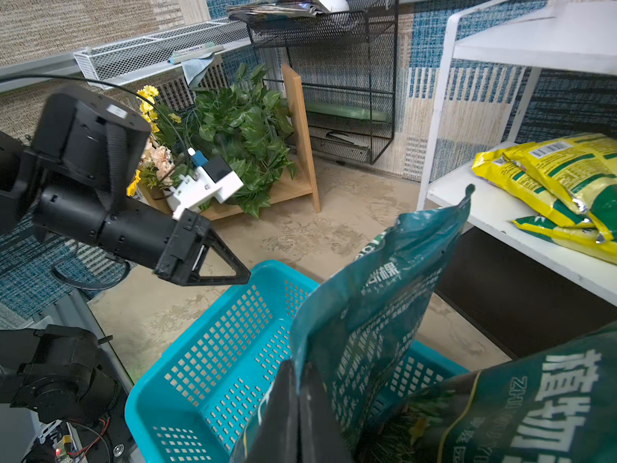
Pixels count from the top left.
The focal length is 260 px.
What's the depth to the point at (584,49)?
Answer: approx. 21.9 centimeters
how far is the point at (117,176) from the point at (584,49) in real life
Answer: approx. 39.3 centimeters
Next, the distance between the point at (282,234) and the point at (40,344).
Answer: approx. 44.2 centimeters
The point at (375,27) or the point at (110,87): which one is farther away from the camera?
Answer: the point at (375,27)
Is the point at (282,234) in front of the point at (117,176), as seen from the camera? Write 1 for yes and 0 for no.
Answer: 0
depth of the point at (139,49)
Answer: approx. 51.3 centimeters
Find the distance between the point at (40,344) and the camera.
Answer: approx. 31.1 centimeters
